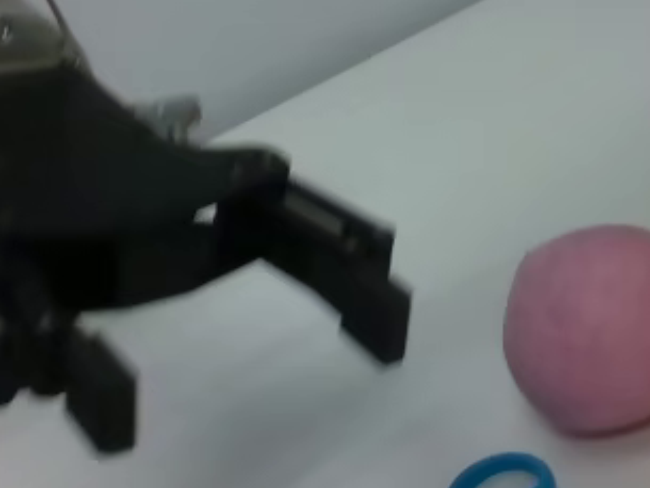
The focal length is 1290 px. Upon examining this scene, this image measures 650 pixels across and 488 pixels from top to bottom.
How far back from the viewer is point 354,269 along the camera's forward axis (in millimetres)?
344

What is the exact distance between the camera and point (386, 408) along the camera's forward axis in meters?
0.47

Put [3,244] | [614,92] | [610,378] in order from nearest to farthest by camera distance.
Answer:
[3,244], [610,378], [614,92]

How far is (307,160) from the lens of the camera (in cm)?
73.0

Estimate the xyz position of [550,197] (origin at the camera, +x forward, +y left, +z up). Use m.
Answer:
(0.567, -0.100, 0.021)

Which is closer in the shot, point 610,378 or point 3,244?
point 3,244

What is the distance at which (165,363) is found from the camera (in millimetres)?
574

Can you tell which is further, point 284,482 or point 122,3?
point 122,3

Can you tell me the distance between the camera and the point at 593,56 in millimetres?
699

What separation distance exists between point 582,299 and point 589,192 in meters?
0.18

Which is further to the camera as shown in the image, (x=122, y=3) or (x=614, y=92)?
(x=122, y=3)

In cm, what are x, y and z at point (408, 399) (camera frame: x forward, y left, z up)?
(47.0, -3.0, -5.6)

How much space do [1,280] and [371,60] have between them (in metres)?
0.55

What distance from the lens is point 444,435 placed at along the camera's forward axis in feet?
1.45

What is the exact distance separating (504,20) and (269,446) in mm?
424

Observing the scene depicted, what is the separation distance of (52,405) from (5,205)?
0.27m

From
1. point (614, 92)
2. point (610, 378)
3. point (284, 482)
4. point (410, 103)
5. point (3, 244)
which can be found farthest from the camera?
point (410, 103)

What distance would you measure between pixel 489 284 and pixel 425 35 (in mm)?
370

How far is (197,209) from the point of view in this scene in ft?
1.12

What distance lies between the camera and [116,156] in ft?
1.13

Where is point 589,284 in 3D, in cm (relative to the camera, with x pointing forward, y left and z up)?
(38.1, -7.8, -1.2)

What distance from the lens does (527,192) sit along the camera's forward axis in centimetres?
58.1

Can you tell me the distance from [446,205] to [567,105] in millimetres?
99
